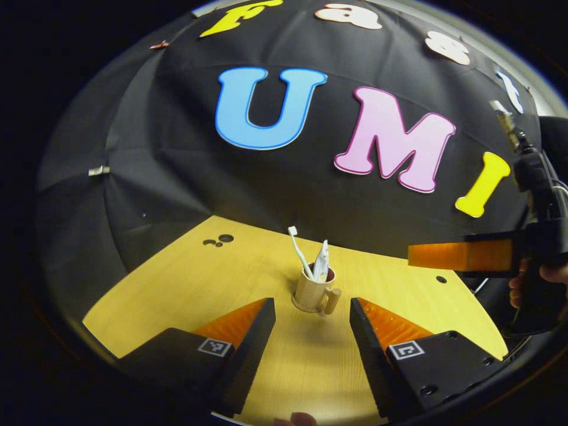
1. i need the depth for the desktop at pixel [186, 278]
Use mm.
418
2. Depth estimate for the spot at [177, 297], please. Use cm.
35.0
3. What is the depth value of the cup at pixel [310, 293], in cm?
37.4
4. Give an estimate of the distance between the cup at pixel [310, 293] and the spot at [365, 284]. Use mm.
242
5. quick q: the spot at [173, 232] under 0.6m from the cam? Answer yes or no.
no
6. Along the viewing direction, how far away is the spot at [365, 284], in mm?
508
